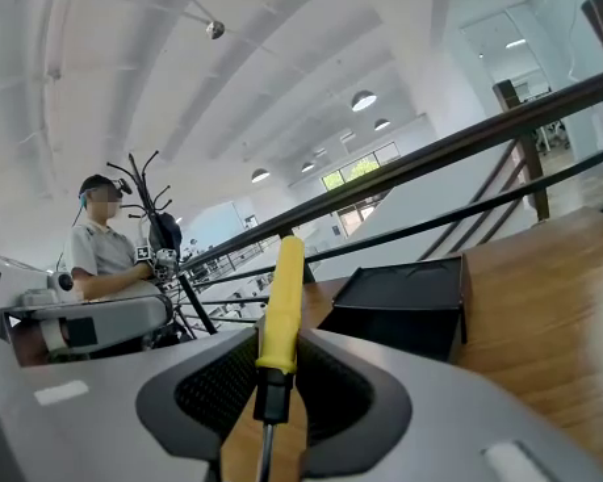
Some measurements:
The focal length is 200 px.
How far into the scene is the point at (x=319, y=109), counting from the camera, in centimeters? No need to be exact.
423
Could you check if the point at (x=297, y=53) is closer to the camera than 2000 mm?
No
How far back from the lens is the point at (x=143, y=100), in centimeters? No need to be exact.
207
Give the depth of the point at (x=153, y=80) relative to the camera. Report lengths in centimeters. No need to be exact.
187
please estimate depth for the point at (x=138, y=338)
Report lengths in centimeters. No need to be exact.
11
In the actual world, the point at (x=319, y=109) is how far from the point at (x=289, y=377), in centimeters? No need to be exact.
527
